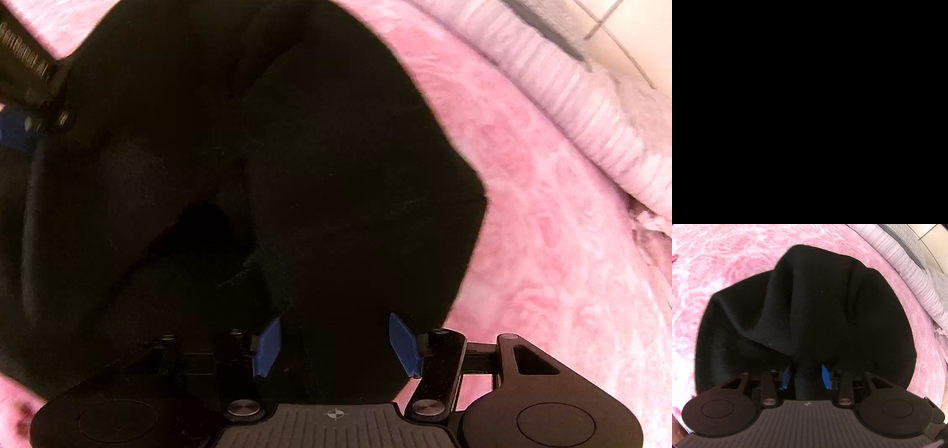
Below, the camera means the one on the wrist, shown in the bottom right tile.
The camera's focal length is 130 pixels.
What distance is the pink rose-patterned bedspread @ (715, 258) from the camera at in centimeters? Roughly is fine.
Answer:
20
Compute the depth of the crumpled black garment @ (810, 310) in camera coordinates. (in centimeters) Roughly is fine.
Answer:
16
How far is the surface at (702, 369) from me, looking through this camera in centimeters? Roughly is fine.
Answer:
14
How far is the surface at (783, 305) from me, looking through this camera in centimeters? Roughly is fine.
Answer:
16
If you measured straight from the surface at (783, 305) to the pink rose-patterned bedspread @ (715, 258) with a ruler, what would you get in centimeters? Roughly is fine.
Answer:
24
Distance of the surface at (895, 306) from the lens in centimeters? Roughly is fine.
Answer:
22
